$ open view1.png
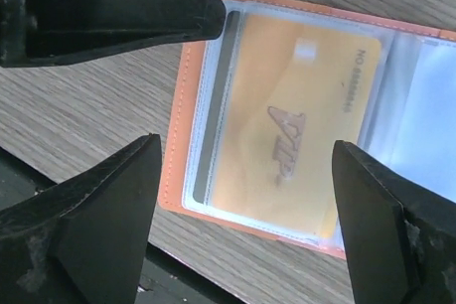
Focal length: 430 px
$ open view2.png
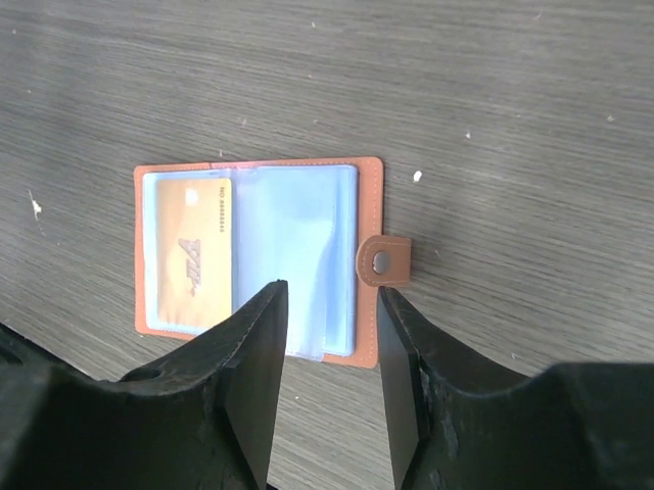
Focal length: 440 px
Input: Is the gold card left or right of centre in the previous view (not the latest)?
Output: right
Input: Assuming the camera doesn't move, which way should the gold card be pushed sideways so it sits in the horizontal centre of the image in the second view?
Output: right
